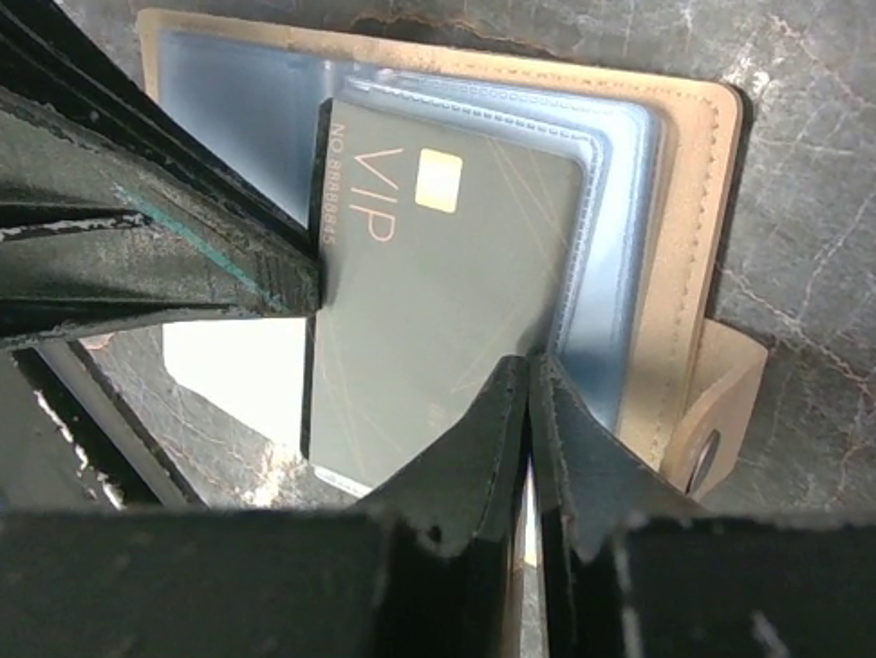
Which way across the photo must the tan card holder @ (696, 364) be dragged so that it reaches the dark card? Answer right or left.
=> left
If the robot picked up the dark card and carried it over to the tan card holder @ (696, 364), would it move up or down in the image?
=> down
